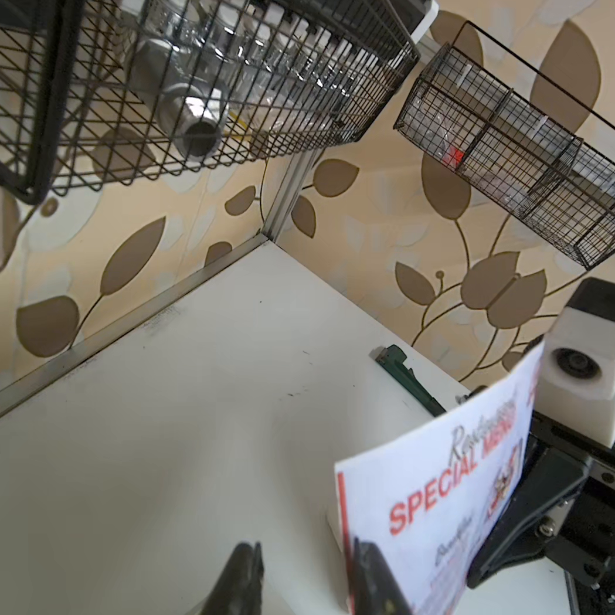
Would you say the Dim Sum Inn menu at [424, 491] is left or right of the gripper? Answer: Looks like right.
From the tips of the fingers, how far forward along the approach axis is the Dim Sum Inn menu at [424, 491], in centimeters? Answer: Approx. 1.8 centimeters.
